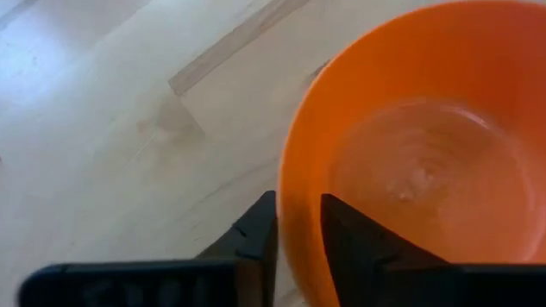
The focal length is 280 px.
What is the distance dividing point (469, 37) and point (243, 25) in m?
0.101

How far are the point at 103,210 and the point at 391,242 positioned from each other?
5.26 inches

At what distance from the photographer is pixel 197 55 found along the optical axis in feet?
0.477

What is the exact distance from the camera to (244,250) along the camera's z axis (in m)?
0.063

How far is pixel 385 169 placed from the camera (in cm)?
12.3

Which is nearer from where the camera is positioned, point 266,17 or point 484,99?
point 484,99

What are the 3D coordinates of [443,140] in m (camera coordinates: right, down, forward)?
(0.076, -0.006, 0.123)

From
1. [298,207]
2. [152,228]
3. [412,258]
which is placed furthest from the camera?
[152,228]

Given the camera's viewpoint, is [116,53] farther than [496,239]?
Yes

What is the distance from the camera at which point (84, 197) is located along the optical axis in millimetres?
141

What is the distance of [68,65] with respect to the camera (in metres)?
0.153

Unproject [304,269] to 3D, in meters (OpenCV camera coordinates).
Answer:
(0.011, 0.041, 0.097)

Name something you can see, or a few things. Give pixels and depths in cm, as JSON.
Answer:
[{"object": "orange mini bowl", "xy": [421, 153], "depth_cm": 12.3}]

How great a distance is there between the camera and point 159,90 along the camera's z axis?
5.71 inches

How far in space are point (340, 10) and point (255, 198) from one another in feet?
0.338

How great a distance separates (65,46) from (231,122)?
0.105 m

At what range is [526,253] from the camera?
4.50 inches

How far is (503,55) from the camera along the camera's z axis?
0.105 meters
